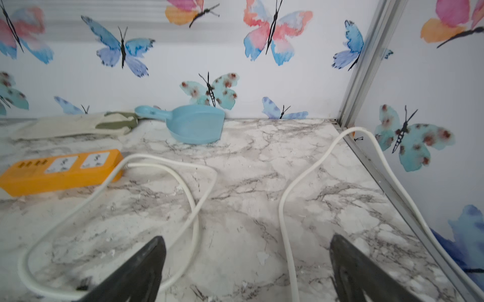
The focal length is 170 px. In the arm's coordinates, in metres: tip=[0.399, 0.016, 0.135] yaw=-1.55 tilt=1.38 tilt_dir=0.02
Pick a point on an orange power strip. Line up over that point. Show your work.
Orange power strip: at (81, 166)
Where the gripper would land: below the picture
Offset right in the picture ~ -0.267 m
Offset up in the picture ~ 0.159 m
Picture right, in the arm's axes = (cos(yaw), sin(yaw)) = (cos(-1.55), sin(-1.55)) = (0.021, -1.000)
Picture up, in the arm's axes = (-sin(yaw), cos(yaw)) = (1.000, 0.021)
Move = offset right * picture right + offset up * picture up = -0.267 * (0.021, -1.000) + 0.159 * (1.000, 0.021) = (0.153, 0.270) m
Goal = tip + move = (0.399, 0.016) + (0.153, 0.270) = (0.552, 0.286) m
Distance to move = sqrt(0.153**2 + 0.270**2) = 0.310 m
Lined up to begin with (within 0.02 m)? 0.310 >= 0.02, so no
